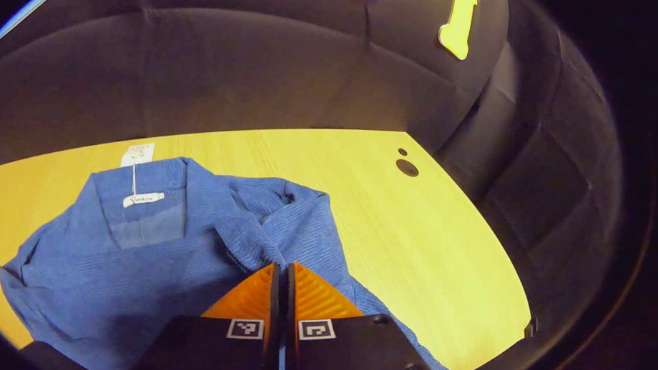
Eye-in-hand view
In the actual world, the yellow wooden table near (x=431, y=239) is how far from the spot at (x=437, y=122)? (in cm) 46.0
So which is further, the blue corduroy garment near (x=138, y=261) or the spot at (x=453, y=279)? spot at (x=453, y=279)
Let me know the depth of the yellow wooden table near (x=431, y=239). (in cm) 32.2
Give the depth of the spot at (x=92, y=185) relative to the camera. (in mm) 175
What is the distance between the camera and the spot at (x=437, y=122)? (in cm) 62.0
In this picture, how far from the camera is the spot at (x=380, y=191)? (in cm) 37.0
